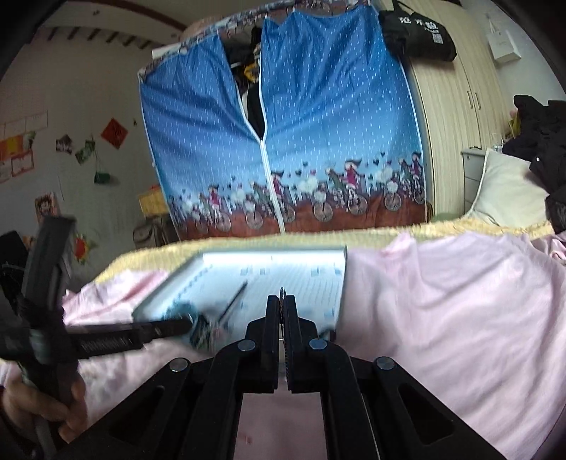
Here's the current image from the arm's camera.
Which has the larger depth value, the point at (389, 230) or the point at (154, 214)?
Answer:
the point at (154, 214)
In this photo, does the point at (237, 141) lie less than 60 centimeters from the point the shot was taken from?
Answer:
nope
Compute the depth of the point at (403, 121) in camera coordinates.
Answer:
76.6 centimeters
